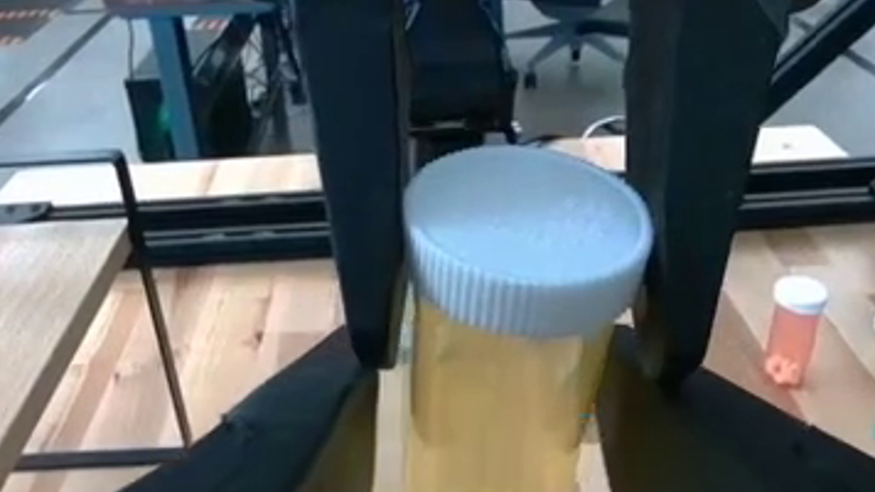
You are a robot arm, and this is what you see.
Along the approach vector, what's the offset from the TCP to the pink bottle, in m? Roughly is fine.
0.29
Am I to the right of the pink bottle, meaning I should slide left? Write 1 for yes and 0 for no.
0
